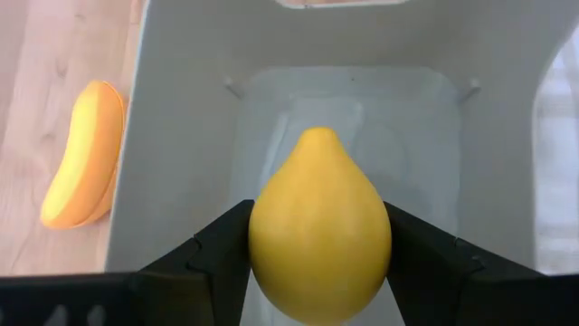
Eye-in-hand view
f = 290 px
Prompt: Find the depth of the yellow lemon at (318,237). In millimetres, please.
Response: 76 millimetres.

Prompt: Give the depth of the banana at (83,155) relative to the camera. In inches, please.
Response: 6.4 inches.

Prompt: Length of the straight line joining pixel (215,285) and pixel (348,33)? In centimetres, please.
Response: 12.6 centimetres.

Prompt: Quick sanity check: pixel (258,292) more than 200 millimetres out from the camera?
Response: No.

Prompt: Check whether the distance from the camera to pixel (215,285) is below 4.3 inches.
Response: Yes.

